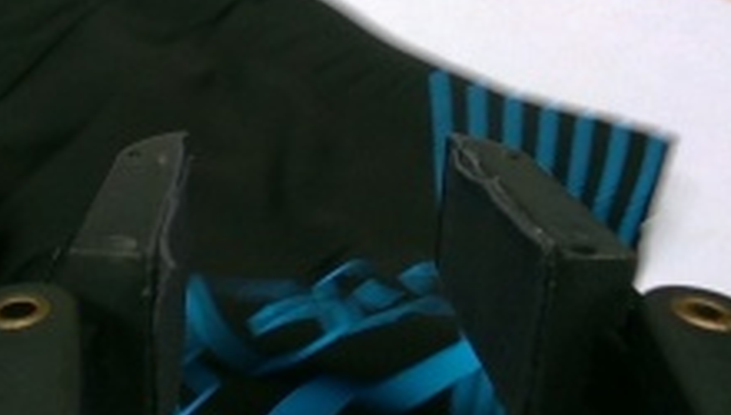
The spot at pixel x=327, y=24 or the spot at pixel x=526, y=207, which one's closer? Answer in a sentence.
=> It's the spot at pixel x=526, y=207.
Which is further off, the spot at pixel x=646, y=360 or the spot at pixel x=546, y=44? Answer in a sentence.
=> It's the spot at pixel x=546, y=44.
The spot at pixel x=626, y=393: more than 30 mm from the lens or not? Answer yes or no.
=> Yes
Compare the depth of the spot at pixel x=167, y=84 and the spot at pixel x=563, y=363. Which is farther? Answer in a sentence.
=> The spot at pixel x=167, y=84 is further away.
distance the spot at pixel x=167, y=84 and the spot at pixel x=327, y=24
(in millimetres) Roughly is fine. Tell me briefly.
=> Close to 66 mm.
